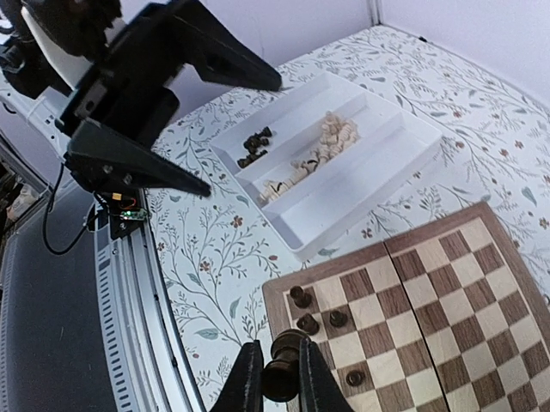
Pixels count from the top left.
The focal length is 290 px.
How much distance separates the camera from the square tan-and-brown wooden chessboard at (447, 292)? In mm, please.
approx. 251 mm

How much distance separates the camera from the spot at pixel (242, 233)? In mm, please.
approx. 396 mm

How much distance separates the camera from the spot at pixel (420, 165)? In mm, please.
approx. 363 mm

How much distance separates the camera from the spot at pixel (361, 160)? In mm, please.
approx. 406 mm

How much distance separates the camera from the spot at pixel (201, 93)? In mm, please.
approx. 645 mm

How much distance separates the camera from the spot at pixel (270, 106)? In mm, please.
approx. 496 mm

